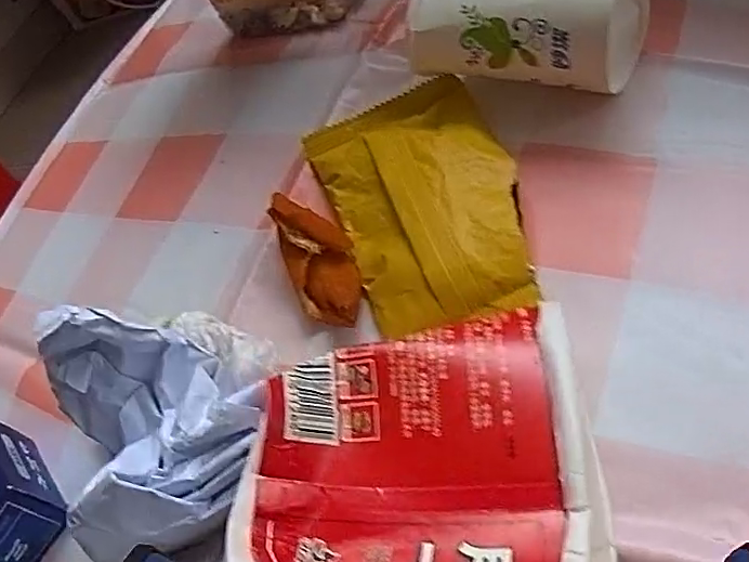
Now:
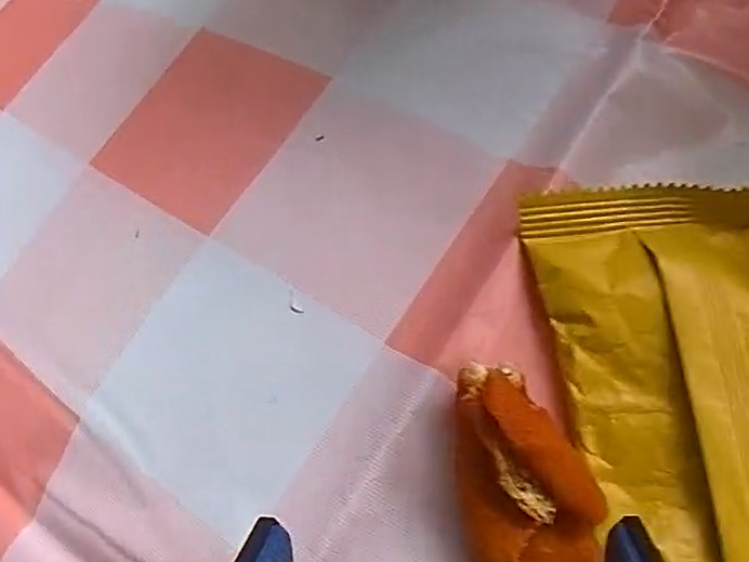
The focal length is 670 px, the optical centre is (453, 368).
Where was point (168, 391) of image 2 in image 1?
[161, 289]
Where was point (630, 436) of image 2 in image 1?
[366, 216]
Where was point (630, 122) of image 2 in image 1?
[362, 92]
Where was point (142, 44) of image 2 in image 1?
[133, 155]
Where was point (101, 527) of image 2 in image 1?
hidden
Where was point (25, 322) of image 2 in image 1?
[89, 294]
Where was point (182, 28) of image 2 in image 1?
[152, 140]
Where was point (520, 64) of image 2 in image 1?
[313, 92]
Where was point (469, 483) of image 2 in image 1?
[285, 256]
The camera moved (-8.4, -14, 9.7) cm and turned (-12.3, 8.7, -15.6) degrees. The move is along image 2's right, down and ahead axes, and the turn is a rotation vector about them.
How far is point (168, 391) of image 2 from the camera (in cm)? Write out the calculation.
In image 1: (161, 289)
Lens distortion: too large to triangulate
Depth ≈ 15.1 cm
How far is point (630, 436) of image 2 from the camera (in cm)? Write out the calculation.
In image 1: (366, 216)
Lens distortion: small
Corrected for the turn = (366, 216) rotated by (12.3, -8.7, 15.6) degrees = (320, 14)
Disparity in y = 14 − 436 = -422 px
Pixels from centre = 14 − 368 = -354 px
Depth = (focal length × move down − pixels from centre × move ahead) ÷ disparity = (670 × (-14) − (-354) × 9.7) ÷ (-422) = (-9380 − (-3433.8)) ÷ (-422) = -5946.2 ÷ (-422) = 14.1 cm
